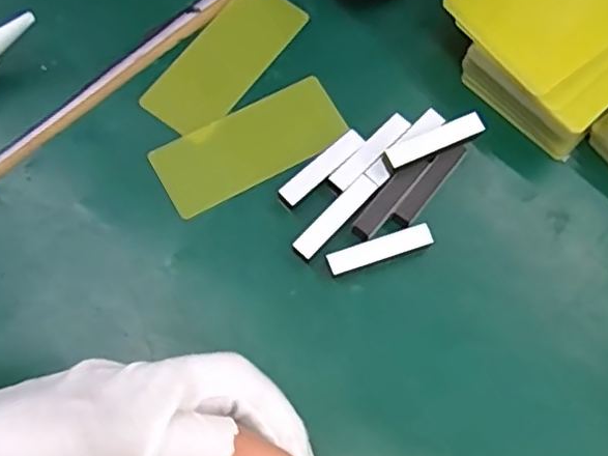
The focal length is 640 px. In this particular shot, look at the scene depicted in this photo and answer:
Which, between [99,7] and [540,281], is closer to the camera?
[540,281]

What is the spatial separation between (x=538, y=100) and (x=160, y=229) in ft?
0.636

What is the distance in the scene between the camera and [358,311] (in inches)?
11.98

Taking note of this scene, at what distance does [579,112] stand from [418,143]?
7.9cm

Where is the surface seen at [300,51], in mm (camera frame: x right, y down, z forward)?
(-2, -95, 354)

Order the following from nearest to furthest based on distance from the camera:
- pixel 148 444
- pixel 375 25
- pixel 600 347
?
pixel 148 444 → pixel 600 347 → pixel 375 25

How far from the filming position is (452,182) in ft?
1.056

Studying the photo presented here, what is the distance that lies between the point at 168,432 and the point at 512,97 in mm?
239

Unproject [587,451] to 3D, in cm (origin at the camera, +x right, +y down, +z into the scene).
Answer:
(12.8, 10.0, 28.0)

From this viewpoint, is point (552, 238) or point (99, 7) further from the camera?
point (99, 7)

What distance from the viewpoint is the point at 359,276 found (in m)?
0.307

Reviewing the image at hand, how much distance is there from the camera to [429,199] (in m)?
0.316

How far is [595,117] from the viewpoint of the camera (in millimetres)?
315

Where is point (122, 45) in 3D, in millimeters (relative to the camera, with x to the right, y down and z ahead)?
(-99, -99, 355)

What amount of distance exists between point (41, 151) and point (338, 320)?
0.173m

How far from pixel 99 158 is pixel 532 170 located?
0.222m

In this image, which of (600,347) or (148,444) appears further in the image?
(600,347)

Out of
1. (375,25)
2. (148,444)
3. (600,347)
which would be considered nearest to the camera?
(148,444)

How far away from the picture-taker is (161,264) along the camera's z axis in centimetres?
30.9

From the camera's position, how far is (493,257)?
31.4cm

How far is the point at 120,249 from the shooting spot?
31.0 centimetres

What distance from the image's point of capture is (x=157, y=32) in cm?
35.4

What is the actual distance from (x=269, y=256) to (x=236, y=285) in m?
0.021
